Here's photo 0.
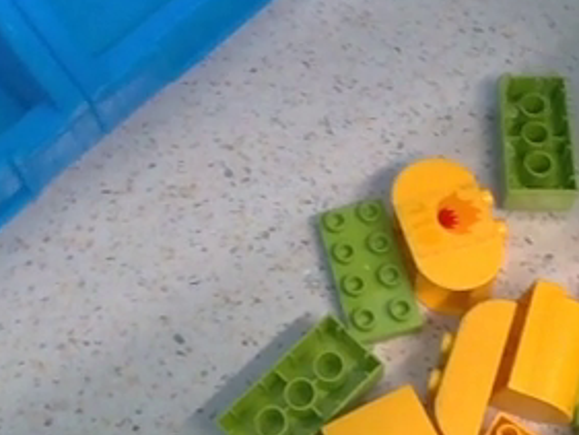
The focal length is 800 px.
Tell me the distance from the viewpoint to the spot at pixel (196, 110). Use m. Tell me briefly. Maybe 0.417 metres.
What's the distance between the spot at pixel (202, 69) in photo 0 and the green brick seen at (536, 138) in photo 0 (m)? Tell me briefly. The distance is about 0.178 metres.
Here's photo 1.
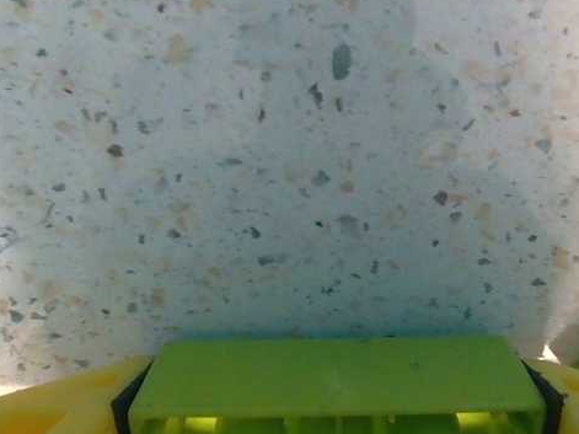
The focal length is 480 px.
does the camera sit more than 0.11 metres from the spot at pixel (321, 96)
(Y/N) N.
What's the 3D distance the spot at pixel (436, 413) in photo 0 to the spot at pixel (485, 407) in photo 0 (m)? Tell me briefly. ~0.019 metres
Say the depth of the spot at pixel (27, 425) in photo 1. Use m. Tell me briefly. The depth is 0.075 metres.
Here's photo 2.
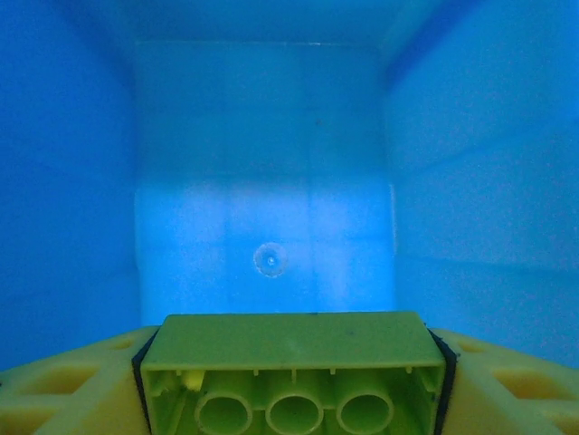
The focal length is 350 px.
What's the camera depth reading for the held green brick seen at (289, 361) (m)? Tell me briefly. It's about 0.070 metres away.
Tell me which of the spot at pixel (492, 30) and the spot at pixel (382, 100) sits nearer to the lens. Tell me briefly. The spot at pixel (492, 30), by the look of it.
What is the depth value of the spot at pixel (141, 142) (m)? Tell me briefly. I'd estimate 0.170 metres.
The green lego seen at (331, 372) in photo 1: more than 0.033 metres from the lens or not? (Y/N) Y.
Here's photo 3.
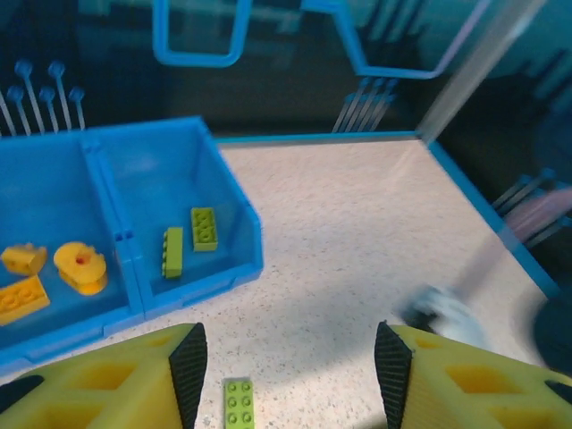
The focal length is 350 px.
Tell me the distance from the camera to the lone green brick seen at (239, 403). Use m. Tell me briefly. It's about 0.392 metres away.
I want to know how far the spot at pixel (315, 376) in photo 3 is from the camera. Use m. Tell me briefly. That's 0.443 metres.
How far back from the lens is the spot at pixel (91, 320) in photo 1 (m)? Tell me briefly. Somewhere near 0.096 metres.
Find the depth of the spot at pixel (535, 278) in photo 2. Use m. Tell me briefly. It's about 0.096 metres away.
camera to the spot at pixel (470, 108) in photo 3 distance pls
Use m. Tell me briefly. Close to 0.813 metres.
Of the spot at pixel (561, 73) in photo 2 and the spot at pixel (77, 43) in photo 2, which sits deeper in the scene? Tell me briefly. The spot at pixel (77, 43) in photo 2 is further.
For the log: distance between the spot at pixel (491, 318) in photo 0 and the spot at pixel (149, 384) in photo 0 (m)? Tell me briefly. About 0.149 metres, straight-line.
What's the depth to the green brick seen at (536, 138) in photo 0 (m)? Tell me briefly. Close to 0.372 metres.
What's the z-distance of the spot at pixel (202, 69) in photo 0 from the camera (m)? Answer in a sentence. The spot at pixel (202, 69) in photo 0 sits about 0.429 metres away.
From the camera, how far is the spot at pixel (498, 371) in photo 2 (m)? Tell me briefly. It's 0.068 metres away.
